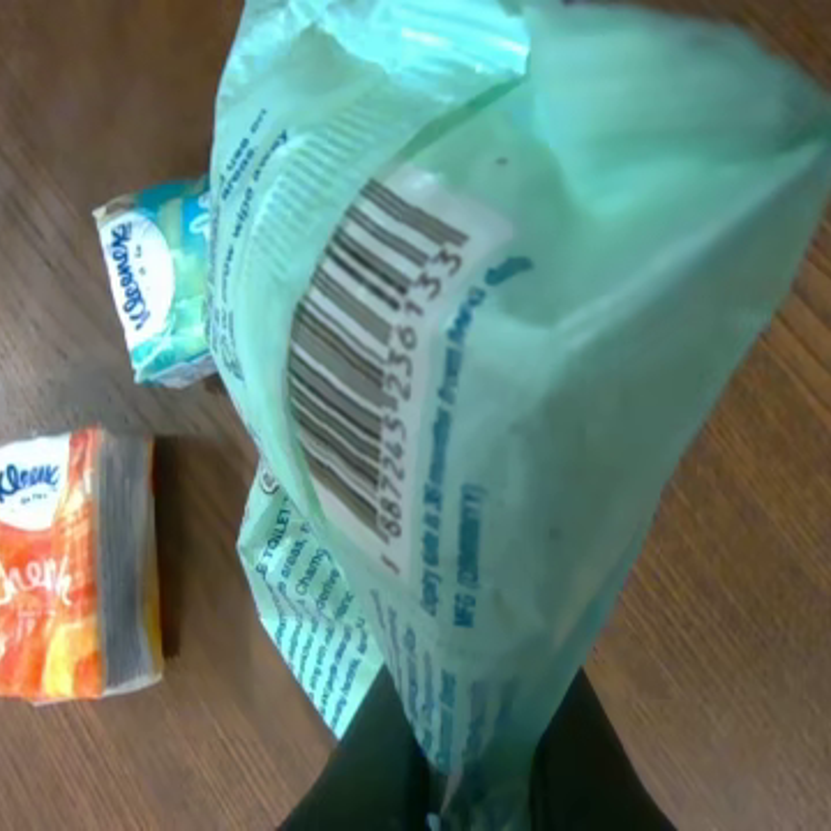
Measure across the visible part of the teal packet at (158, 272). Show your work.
True size ~ 5.3 cm
Opposite edges: (150, 190), (169, 386)
Size in the image = sqrt((169 - 150)**2 + (386 - 190)**2) = 197 px
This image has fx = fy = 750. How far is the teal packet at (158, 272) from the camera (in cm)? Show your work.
Depth = focal length * true size / size in the image = 750 * 5.3 / 197 = 20.2 cm
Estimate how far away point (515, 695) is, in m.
0.063
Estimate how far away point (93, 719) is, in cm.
22.9
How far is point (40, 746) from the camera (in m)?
0.232
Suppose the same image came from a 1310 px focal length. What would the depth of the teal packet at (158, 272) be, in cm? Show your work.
Depth = focal length * true size / size in the image = 1310 * 5.3 / 197 = 35.2 cm
